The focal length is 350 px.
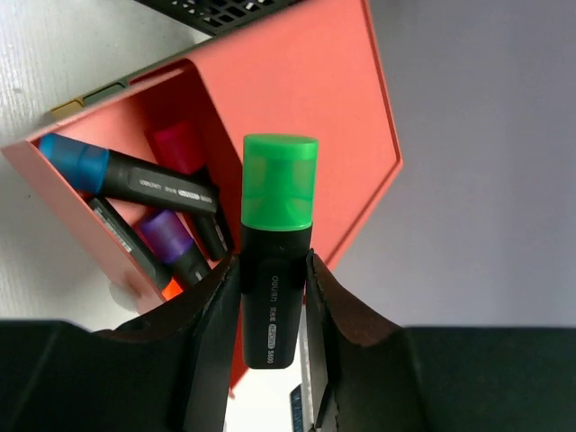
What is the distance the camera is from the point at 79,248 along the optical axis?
1.124 feet

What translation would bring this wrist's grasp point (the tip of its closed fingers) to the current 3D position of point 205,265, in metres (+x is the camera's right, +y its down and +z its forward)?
(-0.054, 0.015, 0.108)

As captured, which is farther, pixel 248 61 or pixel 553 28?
pixel 553 28

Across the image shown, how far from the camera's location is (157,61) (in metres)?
0.389

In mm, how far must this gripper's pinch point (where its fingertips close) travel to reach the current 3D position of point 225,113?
92

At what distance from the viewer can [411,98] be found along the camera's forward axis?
46.4cm

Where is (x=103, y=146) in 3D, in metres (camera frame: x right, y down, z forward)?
(-0.112, -0.046, 0.212)

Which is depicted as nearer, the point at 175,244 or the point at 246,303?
the point at 246,303

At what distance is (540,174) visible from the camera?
0.393 metres

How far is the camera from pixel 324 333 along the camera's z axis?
0.224 ft

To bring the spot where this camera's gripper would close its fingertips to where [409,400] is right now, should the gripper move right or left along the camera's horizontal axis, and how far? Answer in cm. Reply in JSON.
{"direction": "right", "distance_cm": 1.8}

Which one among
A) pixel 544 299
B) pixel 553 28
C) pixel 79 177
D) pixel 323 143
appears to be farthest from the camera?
pixel 544 299

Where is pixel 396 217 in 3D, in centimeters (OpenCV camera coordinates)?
(15.8, -0.6, 51.6)

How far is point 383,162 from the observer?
0.348 m

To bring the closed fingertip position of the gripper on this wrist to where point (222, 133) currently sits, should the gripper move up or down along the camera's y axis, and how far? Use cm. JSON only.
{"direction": "up", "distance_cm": 6.7}

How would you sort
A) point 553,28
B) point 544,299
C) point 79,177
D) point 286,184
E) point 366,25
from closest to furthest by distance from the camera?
1. point 286,184
2. point 79,177
3. point 366,25
4. point 553,28
5. point 544,299

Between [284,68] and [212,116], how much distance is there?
65 millimetres

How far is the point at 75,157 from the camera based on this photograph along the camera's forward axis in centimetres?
18.6

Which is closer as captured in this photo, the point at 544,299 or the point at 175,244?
the point at 175,244

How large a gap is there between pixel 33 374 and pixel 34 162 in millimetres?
148

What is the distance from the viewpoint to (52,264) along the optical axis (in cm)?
32.6

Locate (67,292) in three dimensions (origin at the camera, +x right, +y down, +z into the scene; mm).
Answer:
(-213, 69, 338)

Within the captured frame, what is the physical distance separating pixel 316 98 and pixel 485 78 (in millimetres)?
268

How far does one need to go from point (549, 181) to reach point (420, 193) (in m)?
0.145

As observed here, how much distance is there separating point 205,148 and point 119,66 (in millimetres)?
208

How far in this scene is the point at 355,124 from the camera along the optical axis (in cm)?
30.2

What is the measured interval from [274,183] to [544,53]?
40.6cm
